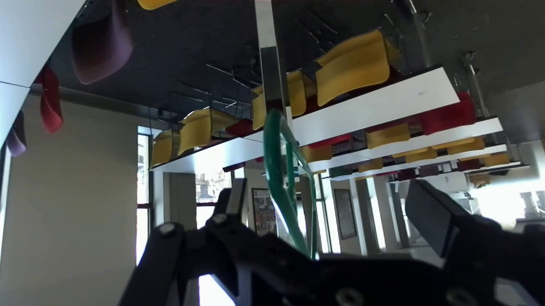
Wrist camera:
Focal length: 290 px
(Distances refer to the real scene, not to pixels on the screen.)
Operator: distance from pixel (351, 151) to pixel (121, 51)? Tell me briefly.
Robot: About 2.95m.
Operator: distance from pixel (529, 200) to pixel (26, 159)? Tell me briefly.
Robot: About 7.56m.
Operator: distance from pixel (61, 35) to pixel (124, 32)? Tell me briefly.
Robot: About 0.20m.
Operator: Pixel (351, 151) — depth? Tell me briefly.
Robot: It's roughly 3.58m from the lens.
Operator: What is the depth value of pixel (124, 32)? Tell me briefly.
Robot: It's roughly 1.07m from the lens.
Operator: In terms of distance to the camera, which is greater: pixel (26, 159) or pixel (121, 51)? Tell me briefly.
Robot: Pixel (26, 159).
